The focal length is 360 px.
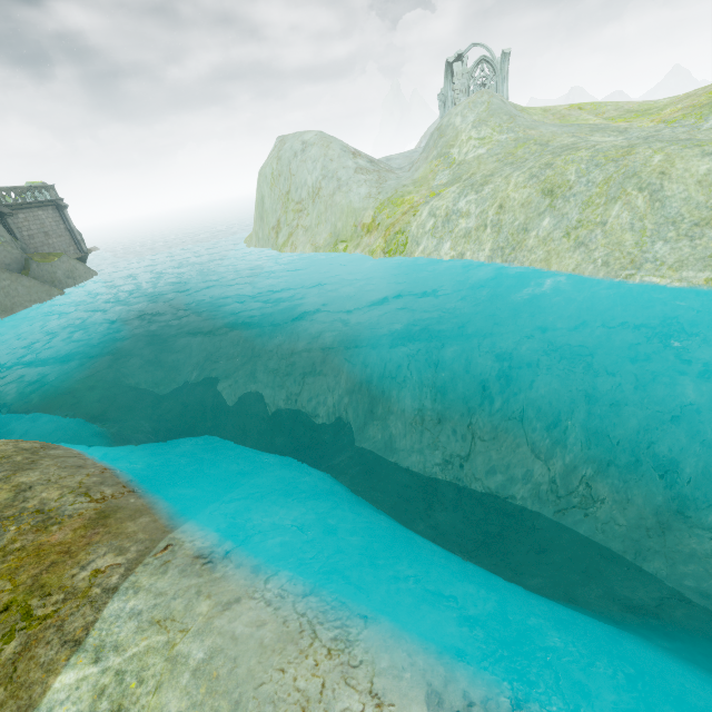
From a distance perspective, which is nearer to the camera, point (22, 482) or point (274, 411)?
point (22, 482)

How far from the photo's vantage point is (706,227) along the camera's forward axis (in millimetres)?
11555

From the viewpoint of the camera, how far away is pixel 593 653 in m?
4.38

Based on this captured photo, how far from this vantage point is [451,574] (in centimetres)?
564

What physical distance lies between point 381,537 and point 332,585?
1607 mm

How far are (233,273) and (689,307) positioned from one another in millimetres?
33552

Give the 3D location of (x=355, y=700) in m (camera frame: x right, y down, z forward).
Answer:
(-0.01, 3.60, 3.72)

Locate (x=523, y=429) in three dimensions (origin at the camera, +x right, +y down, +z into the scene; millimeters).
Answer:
(5890, 2603, 12523)

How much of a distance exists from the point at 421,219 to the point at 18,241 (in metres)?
33.8

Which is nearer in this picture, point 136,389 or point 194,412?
point 194,412

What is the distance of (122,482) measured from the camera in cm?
747

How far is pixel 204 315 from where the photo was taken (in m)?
32.4

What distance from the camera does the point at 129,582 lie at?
5.10m

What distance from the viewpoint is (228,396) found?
22594 millimetres

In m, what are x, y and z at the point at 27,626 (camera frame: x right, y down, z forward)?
(-4.21, 3.47, 4.56)

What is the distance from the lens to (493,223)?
56.8 ft

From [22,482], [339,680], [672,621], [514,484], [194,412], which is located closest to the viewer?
[339,680]

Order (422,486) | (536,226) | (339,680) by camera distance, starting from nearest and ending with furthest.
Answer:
(339,680)
(422,486)
(536,226)

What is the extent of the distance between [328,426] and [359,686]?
622 inches

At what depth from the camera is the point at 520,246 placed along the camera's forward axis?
1593 cm

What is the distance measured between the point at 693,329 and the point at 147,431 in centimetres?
2553

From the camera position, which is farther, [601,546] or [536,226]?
[536,226]

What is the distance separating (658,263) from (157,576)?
15.9 meters
